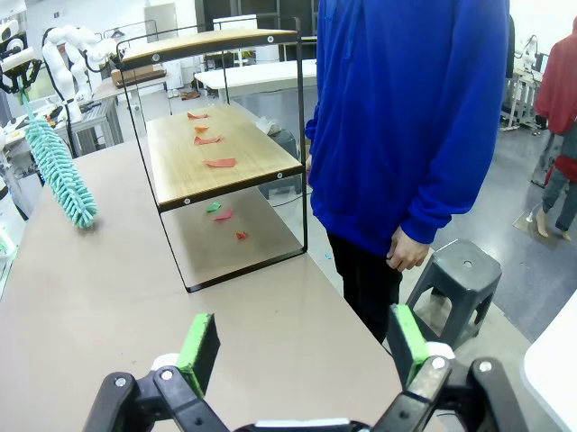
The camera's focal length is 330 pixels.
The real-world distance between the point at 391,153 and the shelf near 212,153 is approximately 30.3 centimetres.
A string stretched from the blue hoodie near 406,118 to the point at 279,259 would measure 30.9 centimetres.
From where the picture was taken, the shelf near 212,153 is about 50.0 centimetres away.
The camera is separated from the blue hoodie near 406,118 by 47.7 centimetres.
